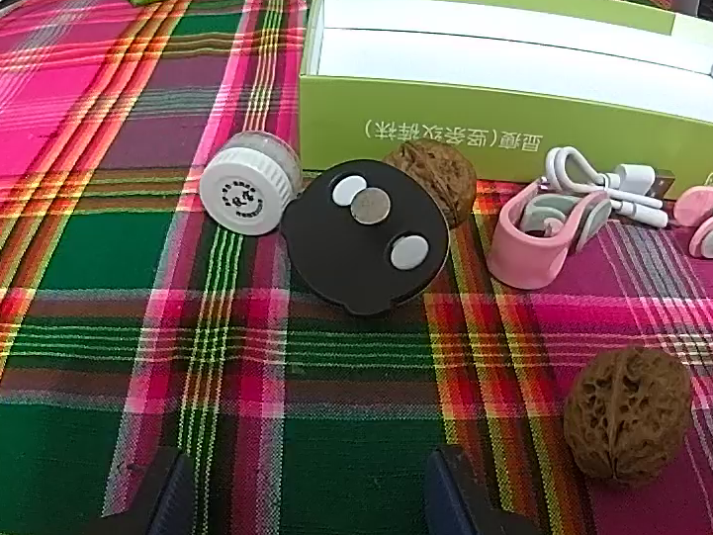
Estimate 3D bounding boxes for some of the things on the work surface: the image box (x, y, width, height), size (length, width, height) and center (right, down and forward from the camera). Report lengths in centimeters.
- brown walnut: [564, 346, 127, 141]; [2.5, 2.4, 2.7]; [5.6, 3.4, 12.0] cm

